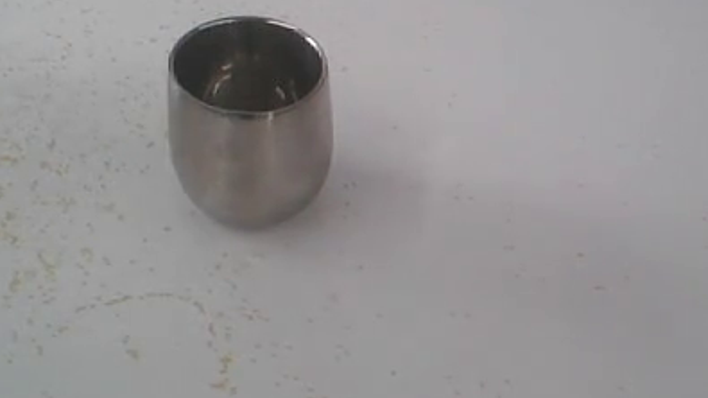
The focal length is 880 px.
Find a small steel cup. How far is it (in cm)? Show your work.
Pixel: (248, 92)
Edge pixels: (250, 17), (250, 226)
Apparent size = 226 − 17 = 209 px
Real size ≈ 9.3 cm
Depth = focal length × real size ÷ apparent size = 880 × 9.3 ÷ 209 = 39.2 cm
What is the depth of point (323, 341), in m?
0.375
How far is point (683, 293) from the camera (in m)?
0.403
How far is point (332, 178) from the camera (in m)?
0.438
